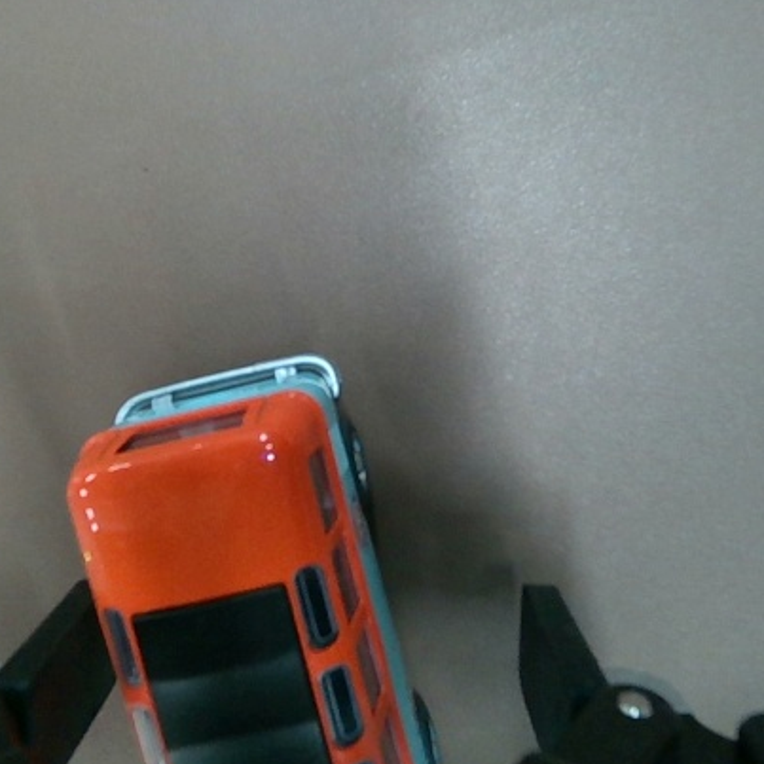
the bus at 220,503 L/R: left
